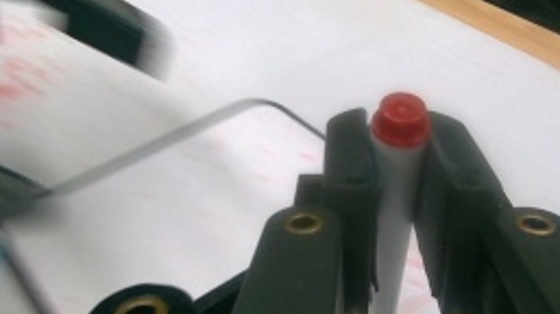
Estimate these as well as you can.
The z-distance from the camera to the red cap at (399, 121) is 8.8 cm.
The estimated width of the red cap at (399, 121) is 1.0 cm.
